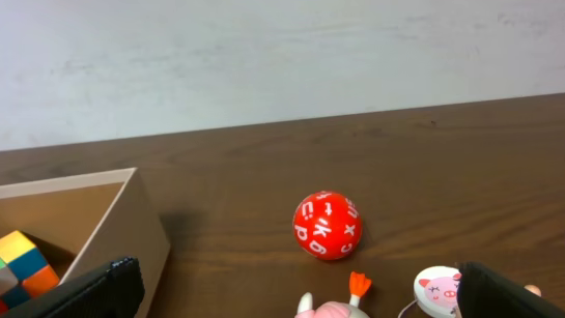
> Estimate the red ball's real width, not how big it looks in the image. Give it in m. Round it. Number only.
0.06
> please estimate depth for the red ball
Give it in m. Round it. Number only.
0.28
